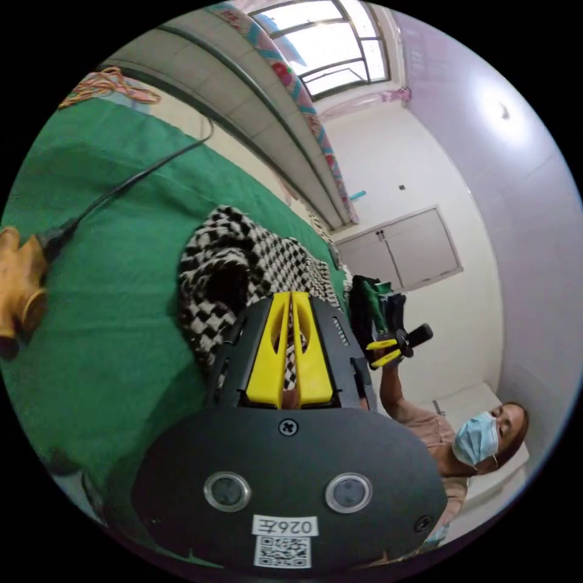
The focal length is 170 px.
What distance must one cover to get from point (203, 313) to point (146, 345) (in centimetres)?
6.2

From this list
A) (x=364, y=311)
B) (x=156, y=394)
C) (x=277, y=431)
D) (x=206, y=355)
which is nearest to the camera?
(x=277, y=431)

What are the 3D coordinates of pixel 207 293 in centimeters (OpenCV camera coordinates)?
(-8.7, -0.3, 15.8)

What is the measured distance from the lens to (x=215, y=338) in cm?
15.5

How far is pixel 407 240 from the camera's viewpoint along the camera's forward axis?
82.31 inches

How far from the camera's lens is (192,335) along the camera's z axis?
141 millimetres

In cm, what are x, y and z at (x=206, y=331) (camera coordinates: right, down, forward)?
(-8.4, 3.3, 14.9)

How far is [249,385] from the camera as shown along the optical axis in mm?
65

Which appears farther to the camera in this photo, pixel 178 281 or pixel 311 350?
pixel 178 281

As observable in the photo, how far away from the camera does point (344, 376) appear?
0.225 ft

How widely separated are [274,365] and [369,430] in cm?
4.8

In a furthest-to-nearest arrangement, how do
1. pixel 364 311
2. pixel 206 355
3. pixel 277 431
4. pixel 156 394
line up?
pixel 364 311 > pixel 206 355 > pixel 156 394 > pixel 277 431

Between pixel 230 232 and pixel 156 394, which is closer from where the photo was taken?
pixel 156 394

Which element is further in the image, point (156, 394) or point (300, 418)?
point (156, 394)

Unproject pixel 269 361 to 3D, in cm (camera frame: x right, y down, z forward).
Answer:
(-1.2, 3.0, 7.6)

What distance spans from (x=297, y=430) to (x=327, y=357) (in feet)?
0.125

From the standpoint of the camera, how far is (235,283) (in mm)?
174

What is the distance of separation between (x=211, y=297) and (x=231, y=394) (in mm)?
122

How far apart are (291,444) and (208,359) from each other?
0.133m

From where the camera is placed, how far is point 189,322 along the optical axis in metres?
0.141

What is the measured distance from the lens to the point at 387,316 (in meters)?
0.843

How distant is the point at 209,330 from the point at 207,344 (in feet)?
0.043

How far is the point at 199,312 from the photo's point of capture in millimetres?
148
